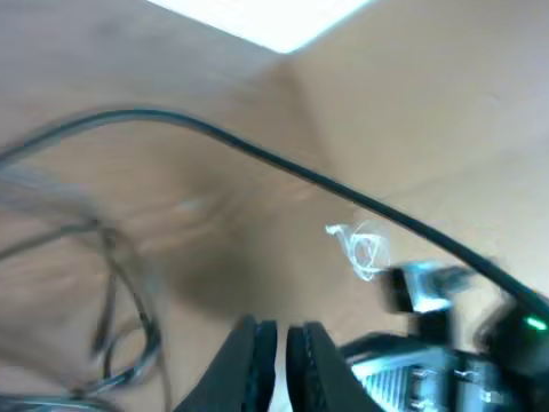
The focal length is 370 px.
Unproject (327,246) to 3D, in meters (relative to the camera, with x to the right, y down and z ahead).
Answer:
(0.102, 0.078, 0.712)

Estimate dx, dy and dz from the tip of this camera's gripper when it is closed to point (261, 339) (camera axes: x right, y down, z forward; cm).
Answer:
(-0.4, -0.4, -1.3)

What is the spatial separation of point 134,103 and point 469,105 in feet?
2.112

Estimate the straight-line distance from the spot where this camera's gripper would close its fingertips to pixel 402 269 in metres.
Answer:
0.248

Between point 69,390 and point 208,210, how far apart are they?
0.247 meters

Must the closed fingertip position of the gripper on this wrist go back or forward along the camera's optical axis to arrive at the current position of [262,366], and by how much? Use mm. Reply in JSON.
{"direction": "back", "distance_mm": 19}

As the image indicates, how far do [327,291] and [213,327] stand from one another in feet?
0.956

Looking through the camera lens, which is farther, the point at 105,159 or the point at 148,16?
the point at 148,16

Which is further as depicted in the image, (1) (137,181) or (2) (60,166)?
(1) (137,181)

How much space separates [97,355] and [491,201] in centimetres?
76.1

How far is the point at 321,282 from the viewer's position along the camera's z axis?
2.118 feet

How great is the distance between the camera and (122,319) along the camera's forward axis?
325mm

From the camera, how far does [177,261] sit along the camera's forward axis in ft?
1.308

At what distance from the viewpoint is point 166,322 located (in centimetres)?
36.0

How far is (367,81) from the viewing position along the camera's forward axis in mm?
828

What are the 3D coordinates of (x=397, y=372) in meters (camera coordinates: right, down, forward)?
(0.086, 0.116, 0.256)

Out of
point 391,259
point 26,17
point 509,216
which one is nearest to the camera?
point 26,17

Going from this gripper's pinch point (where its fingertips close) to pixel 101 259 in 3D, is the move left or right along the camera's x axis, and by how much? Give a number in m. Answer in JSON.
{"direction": "left", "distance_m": 0.154}

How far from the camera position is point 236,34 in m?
0.717

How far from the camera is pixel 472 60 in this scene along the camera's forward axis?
0.721 metres

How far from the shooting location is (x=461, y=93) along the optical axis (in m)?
0.743

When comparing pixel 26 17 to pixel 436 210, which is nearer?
pixel 26 17

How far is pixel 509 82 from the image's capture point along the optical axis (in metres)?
0.700

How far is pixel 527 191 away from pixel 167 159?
0.692 meters

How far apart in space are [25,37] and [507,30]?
0.771m

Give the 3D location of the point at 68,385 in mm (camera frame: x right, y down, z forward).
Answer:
(-151, 131, 273)

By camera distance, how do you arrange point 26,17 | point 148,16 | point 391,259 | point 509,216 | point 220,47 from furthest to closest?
point 391,259, point 509,216, point 220,47, point 148,16, point 26,17
